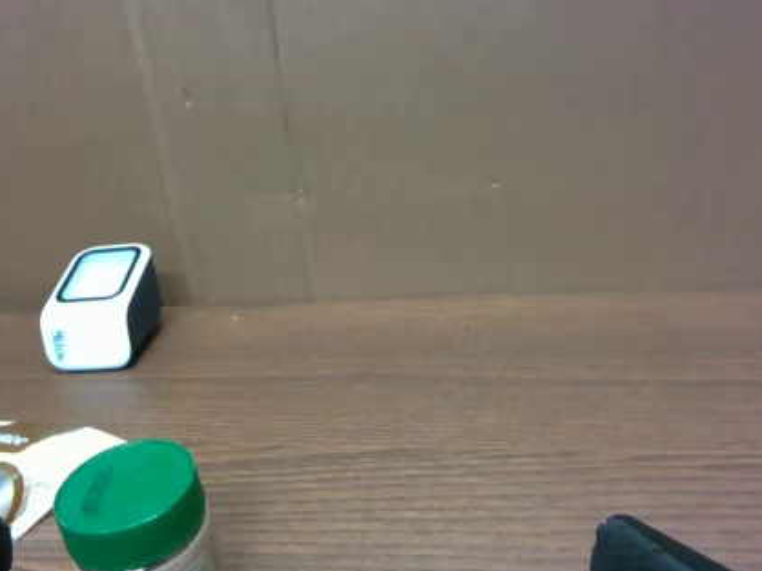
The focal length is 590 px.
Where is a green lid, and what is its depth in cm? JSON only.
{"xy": [128, 502], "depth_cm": 26.3}
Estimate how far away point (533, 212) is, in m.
0.568
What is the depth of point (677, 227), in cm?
54.4
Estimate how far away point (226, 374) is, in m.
0.532
